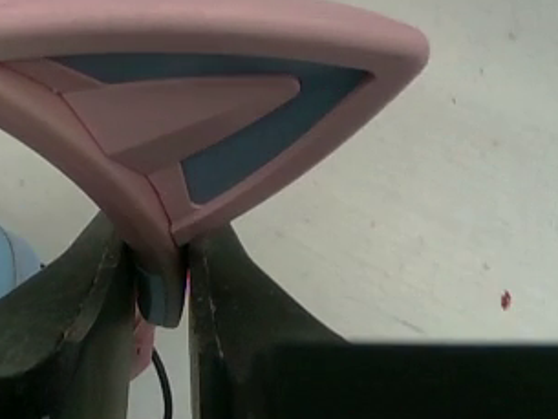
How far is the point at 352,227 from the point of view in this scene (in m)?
0.29

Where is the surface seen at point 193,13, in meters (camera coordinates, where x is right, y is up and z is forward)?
(-0.009, 0.021, 0.075)

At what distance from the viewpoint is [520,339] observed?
286 mm

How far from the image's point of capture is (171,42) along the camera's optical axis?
77mm

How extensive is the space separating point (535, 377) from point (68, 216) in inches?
11.10

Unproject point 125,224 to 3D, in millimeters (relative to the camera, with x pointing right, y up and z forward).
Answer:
(-23, -2, 105)

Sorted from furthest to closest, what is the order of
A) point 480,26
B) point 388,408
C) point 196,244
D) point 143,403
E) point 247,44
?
point 480,26, point 143,403, point 196,244, point 247,44, point 388,408

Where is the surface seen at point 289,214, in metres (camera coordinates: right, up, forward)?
(0.004, -0.002, 0.297)

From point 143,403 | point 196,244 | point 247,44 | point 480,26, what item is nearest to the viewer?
point 247,44

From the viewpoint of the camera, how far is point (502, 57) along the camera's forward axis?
30.6 cm

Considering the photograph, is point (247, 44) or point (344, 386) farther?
point (247, 44)

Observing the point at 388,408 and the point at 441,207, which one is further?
the point at 441,207

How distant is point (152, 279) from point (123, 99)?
1.73 inches

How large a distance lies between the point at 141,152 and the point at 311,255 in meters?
0.20

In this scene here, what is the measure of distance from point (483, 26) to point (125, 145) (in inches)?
9.83

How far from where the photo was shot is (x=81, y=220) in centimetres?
29.9

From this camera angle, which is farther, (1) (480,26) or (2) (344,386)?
(1) (480,26)

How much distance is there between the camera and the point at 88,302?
0.09 m

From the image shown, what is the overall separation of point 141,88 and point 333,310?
8.41 inches

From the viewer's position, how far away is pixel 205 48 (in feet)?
0.26

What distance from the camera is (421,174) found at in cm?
29.8

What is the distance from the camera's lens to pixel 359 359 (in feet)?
0.12
